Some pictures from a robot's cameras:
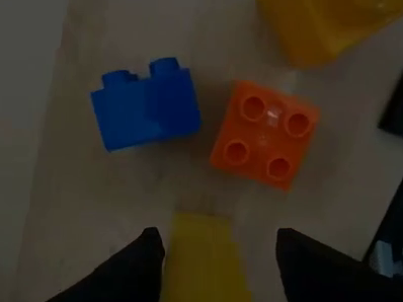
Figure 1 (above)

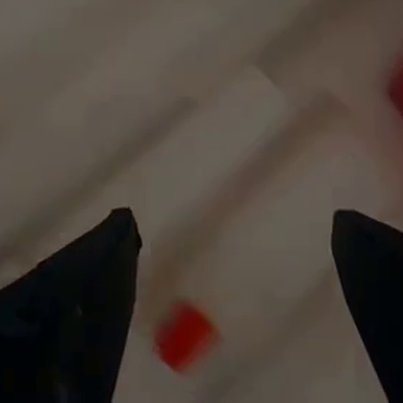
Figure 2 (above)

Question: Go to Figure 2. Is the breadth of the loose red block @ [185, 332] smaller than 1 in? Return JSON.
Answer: {"estimate": false}

